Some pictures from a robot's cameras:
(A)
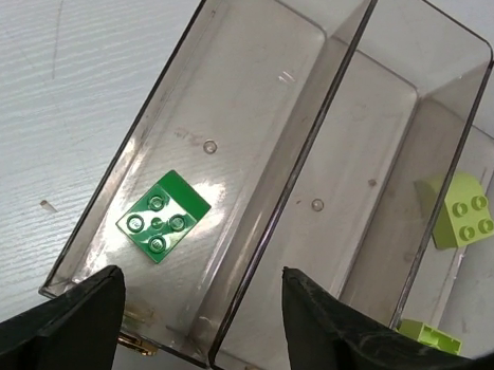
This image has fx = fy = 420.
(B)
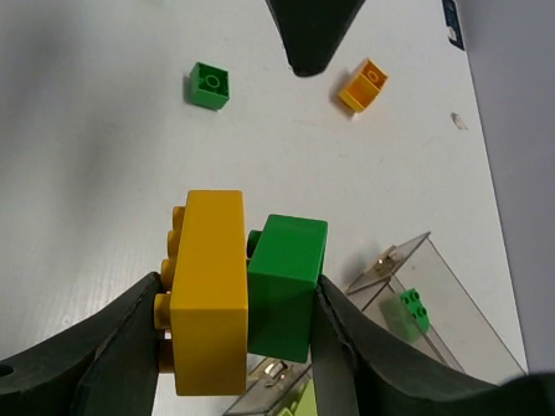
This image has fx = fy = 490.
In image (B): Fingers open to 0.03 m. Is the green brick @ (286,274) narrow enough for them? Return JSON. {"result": true}
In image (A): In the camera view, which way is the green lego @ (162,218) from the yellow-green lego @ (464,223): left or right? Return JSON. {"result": "left"}
